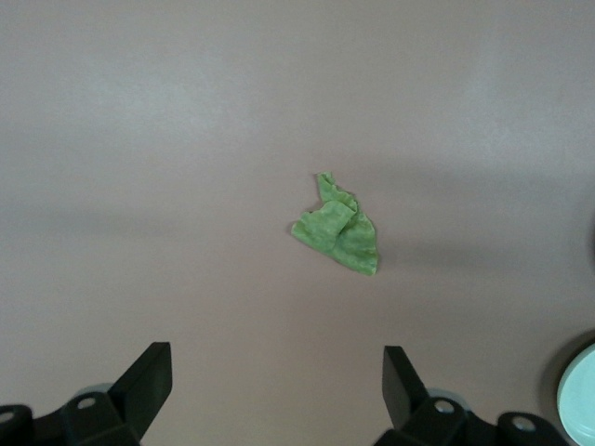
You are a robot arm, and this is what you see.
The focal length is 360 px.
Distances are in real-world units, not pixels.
### Next, the distance between the spot at [97, 182] and the spot at [172, 146].
10.9 cm

### Compare the depth of the spot at [296, 390] and the spot at [127, 52]. Which is farther?
The spot at [296, 390]

### What is the depth value of the spot at [172, 146]?
44.3 cm

### Compared with the spot at [155, 370], is the spot at [97, 182] farther from the camera? Return a boolean.
True

